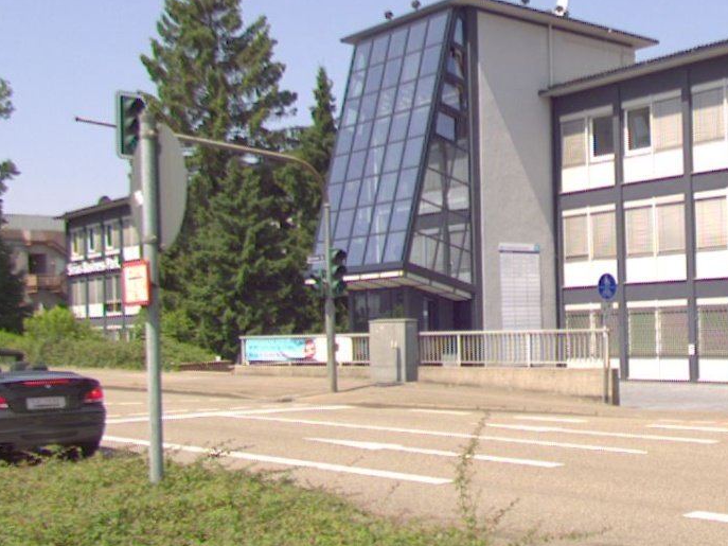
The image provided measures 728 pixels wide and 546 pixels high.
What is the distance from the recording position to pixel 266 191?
1974 inches

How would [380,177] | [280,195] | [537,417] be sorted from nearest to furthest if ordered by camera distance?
1. [537,417]
2. [380,177]
3. [280,195]

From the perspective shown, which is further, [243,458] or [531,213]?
[531,213]

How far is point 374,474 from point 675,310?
2562 cm

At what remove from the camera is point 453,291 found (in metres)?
37.4

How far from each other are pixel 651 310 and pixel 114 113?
66.7 ft

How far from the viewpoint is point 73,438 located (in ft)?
43.0

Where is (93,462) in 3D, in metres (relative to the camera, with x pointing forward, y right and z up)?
(13.97, -3.26, -2.30)

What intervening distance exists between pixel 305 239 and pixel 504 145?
1374 cm

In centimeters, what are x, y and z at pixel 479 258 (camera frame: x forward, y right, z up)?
(3795, 419, 51)

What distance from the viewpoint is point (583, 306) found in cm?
3896

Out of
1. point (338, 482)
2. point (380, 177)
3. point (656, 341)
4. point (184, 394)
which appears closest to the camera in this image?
point (338, 482)

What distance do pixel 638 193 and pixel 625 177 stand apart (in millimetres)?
959

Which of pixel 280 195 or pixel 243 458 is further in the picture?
pixel 280 195

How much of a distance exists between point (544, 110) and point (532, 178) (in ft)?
8.76

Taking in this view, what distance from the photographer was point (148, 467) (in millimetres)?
13192

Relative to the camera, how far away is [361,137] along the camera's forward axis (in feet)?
142

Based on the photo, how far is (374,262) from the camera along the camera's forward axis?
43303 millimetres

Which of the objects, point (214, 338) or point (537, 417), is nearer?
point (537, 417)

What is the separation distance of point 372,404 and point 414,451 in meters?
9.50

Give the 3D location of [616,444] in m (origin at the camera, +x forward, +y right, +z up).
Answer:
(14.15, 3.46, -2.30)

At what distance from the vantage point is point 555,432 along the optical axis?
16334 mm

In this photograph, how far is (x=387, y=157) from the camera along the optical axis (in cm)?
4350
